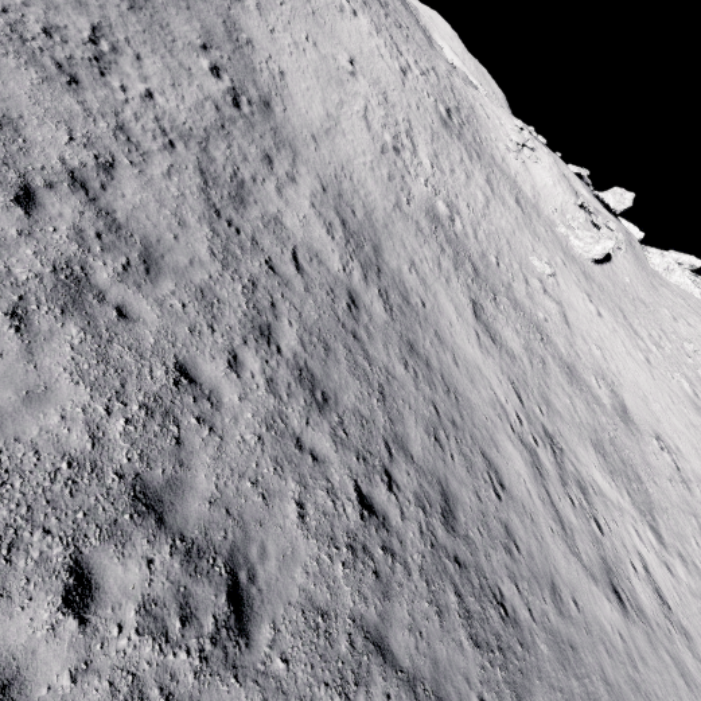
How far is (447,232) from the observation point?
70.6 feet

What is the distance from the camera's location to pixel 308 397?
894 cm

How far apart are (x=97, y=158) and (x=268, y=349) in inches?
194

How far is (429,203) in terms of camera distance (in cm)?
2170

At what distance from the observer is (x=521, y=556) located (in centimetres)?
1113

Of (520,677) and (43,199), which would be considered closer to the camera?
(43,199)

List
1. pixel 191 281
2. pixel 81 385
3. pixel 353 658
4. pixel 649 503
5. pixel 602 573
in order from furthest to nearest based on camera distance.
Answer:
pixel 649 503, pixel 602 573, pixel 191 281, pixel 353 658, pixel 81 385

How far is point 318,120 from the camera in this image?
17.1m

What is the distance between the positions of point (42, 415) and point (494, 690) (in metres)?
8.82

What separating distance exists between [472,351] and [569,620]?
29.0 ft

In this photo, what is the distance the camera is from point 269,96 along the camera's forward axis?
15.2 meters

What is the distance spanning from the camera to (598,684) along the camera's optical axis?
407 inches

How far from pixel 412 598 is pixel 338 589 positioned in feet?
5.74

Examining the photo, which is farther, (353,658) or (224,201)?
(224,201)

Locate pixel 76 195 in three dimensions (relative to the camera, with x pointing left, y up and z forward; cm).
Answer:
(480, 272, 761)

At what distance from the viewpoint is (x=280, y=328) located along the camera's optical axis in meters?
9.49

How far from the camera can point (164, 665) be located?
493 cm

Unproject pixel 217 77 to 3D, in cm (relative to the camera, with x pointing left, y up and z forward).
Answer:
(410, 845, 1321)

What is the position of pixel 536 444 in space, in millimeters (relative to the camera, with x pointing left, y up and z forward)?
(-6862, -3453, 15782)

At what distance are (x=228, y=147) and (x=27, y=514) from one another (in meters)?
10.2

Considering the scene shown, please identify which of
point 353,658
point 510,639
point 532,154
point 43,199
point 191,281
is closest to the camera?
point 353,658

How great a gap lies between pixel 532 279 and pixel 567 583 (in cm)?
1863

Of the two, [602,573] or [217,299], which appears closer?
[217,299]
